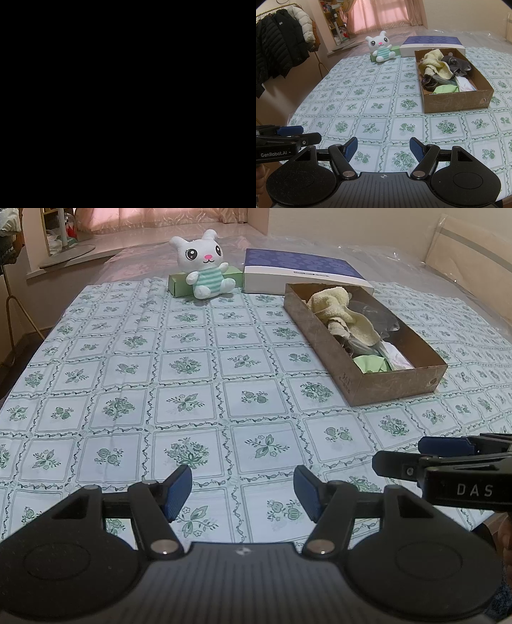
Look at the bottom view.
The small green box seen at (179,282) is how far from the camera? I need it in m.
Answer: 0.584 m
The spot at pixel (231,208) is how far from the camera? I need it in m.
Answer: 1.568 m
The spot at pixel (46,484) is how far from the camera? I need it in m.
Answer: 0.250 m
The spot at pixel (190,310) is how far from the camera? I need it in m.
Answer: 0.555 m
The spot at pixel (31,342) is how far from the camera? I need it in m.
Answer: 1.235 m
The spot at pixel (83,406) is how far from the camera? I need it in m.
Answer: 0.341 m
